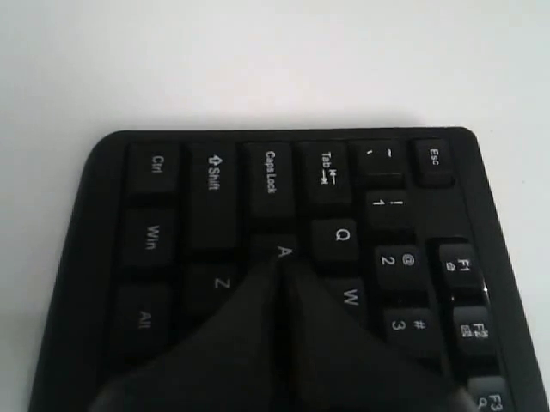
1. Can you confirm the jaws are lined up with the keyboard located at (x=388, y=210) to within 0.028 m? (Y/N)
N
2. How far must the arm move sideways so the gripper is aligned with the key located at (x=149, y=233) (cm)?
left by 3.9
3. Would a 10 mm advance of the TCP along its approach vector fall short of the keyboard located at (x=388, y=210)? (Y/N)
Y
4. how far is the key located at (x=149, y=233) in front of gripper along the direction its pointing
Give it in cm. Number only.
1.6
